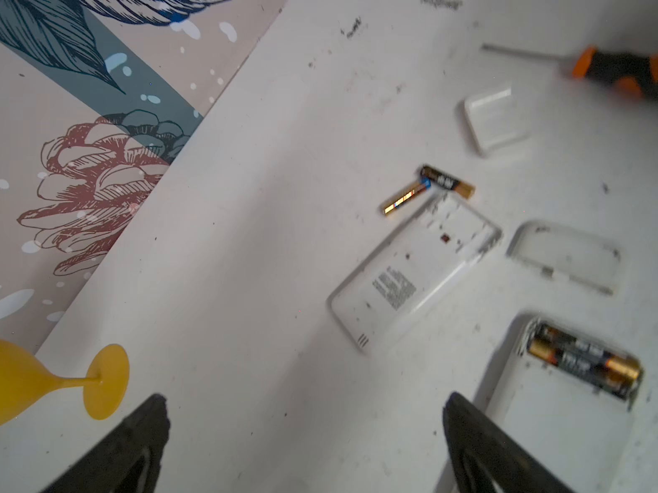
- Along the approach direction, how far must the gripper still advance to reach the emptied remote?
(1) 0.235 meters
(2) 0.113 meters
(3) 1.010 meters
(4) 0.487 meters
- 2
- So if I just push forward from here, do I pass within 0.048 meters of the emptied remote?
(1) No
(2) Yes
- 1
